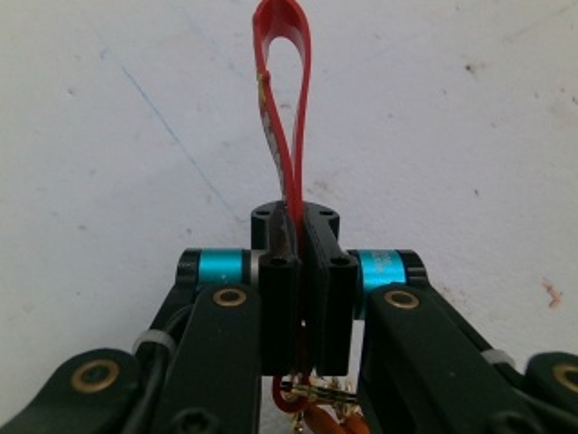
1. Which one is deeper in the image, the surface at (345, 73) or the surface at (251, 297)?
The surface at (345, 73).
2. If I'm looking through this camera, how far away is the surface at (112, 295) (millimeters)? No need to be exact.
158mm.
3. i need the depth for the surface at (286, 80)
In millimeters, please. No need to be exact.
225mm.
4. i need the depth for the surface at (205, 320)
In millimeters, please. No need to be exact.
64mm.
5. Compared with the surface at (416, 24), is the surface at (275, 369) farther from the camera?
Nope.
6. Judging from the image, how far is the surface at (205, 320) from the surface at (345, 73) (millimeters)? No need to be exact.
201mm.
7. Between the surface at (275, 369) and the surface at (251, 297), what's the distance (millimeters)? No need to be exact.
22mm.
